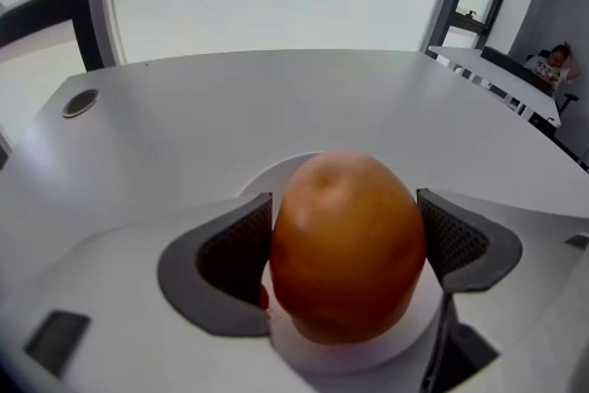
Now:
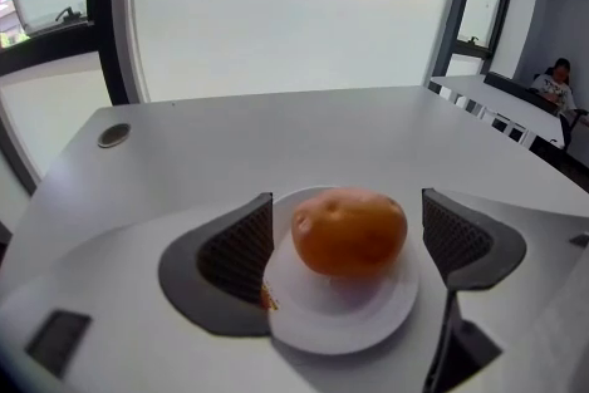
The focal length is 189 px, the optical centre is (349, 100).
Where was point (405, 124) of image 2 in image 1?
[405, 88]
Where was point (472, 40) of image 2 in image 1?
[470, 14]
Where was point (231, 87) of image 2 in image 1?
[216, 50]
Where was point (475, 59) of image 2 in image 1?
[471, 34]
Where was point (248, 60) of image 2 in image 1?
[233, 20]
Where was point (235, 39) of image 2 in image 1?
out of view
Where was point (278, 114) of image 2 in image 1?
[265, 72]
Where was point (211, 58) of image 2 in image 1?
[194, 18]
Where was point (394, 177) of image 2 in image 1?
[398, 141]
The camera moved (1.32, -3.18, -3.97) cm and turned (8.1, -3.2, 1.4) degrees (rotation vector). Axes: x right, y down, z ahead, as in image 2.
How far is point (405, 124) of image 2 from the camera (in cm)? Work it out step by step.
Same point in image 1: (405, 88)
Lens distortion: small
Corrected for the turn = (405, 88) rotated by (-8.1, 3.2, -1.4) degrees = (417, 113)
Disparity in x = 417 - 405 = 12 px
Pixels from centre = 417 - 349 = 68 px
Depth = (focal length * move right - pixels from centre * move ahead) / disparity = (189 * 1.32 - 68 * (-3.97)) / 12 = (249.48 - (-269.96)) / 12 = 519.44 / 12 = 43.3 cm
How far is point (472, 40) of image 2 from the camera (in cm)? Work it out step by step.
Same point in image 1: (470, 14)
Lens distortion: too large to triangulate
Estimated depth ~ 136.4 cm
